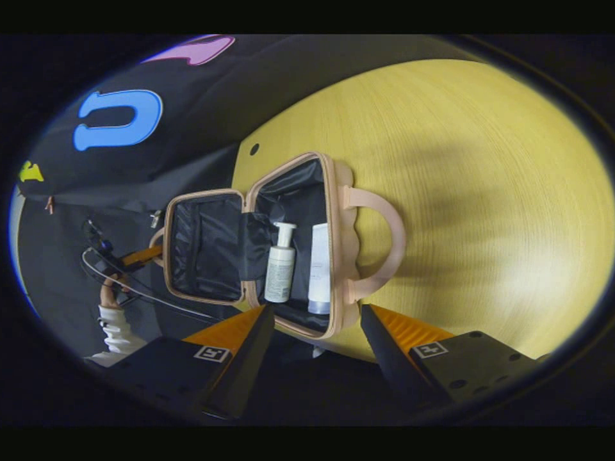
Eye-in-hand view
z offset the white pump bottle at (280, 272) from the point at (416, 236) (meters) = 0.136
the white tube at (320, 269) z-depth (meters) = 0.282
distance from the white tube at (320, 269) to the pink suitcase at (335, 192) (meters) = 0.128
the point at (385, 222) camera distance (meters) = 0.250
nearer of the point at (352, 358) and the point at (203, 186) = point at (352, 358)
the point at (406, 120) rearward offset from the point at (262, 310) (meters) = 0.091
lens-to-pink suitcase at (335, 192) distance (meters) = 0.241
